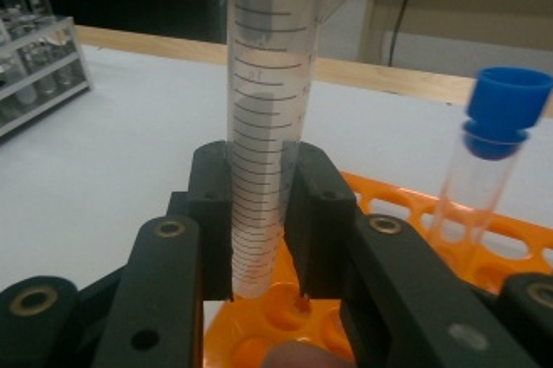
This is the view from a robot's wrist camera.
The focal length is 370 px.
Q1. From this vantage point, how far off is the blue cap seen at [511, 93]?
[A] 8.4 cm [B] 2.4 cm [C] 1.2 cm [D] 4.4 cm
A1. A

